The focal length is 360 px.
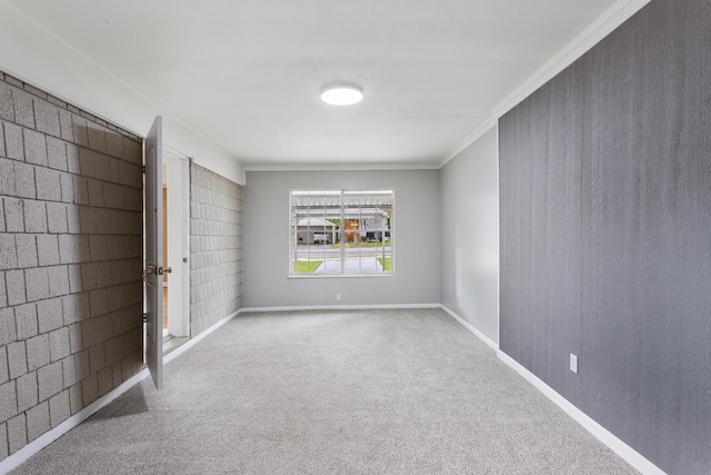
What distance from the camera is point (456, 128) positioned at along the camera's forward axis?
407 cm

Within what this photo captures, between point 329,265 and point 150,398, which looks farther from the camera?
point 329,265

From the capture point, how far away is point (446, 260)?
18.6ft

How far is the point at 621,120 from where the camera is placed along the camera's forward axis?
6.38ft

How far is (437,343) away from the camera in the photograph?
403 cm

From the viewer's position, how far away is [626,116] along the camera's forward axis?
6.27 ft

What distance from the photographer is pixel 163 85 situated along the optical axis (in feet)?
9.43

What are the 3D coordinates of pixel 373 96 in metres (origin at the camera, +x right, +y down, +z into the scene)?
(0.16, -1.21, 3.10)

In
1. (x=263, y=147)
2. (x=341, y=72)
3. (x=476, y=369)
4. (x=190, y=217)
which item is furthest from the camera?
(x=263, y=147)

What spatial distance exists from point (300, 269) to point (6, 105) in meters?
4.47

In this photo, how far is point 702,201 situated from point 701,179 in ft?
0.31

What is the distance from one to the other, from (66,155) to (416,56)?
7.63 feet

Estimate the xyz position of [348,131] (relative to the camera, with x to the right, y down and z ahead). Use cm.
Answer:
(-8, -120, 412)

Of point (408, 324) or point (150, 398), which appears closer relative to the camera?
point (150, 398)

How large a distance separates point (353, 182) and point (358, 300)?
1.94 metres

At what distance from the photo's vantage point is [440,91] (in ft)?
9.98

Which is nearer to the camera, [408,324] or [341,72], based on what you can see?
[341,72]

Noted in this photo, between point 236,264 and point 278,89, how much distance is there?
3249 mm

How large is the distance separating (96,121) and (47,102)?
0.40m

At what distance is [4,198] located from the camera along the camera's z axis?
1859 millimetres

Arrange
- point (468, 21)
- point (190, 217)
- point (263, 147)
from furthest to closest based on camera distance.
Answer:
point (263, 147), point (190, 217), point (468, 21)

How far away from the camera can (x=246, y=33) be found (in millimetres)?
2150

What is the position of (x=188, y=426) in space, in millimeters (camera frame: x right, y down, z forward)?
(-1058, 1195, 2289)
